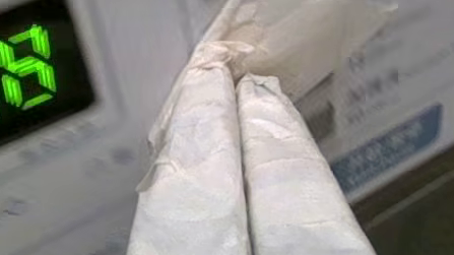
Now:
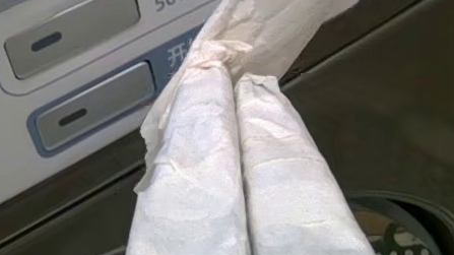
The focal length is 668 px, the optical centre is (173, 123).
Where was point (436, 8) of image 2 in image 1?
out of view
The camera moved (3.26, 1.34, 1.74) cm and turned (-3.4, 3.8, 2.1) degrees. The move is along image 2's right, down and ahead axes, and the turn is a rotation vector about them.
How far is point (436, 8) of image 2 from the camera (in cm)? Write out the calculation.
In image 1: out of view, so can't triangulate
Estimated depth ≈ 20.9 cm
